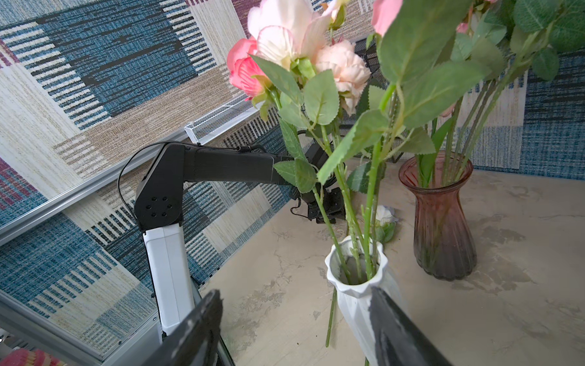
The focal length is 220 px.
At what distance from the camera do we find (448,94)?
0.414 feet

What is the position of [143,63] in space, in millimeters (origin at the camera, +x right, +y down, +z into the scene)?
(-399, -301, 589)

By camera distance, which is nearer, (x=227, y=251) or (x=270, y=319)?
(x=270, y=319)

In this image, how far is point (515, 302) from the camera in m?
0.348

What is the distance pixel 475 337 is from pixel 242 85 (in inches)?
18.94

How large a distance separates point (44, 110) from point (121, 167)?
179 mm

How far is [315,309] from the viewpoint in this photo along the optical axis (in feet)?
1.576

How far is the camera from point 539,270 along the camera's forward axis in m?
0.365

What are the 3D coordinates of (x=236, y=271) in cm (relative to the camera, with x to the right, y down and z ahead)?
(-17.2, 25.4, 68.0)

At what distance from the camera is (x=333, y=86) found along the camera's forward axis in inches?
6.71

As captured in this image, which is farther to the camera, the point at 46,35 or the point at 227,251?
the point at 227,251

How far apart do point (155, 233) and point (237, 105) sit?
49.4cm

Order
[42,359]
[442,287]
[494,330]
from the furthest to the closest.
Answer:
[42,359]
[442,287]
[494,330]

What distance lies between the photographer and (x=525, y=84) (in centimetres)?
45.2

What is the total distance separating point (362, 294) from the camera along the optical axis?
225 millimetres

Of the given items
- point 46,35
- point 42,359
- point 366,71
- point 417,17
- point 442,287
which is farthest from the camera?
point 42,359

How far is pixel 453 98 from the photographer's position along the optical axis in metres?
0.127

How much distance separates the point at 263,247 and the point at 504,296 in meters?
0.566

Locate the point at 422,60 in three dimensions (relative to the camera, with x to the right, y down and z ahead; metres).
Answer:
(0.067, -0.059, 0.110)

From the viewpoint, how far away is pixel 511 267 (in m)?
0.383

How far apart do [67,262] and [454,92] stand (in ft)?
2.741

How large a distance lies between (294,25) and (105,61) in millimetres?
608

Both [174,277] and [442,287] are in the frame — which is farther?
[442,287]
